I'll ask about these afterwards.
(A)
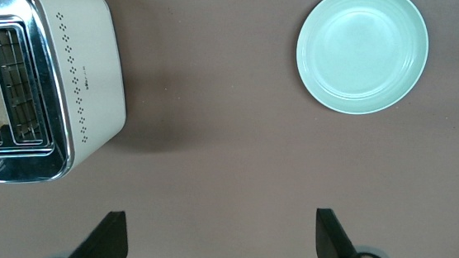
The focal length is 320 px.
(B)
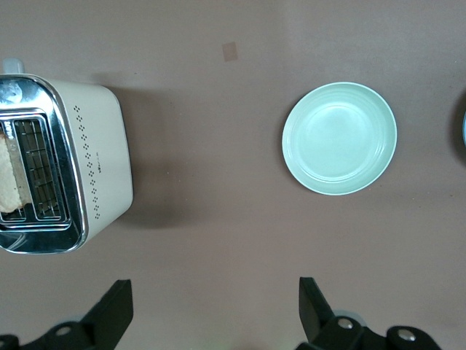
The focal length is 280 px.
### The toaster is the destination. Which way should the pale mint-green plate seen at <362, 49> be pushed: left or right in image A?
left

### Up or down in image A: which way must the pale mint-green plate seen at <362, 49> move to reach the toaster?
down

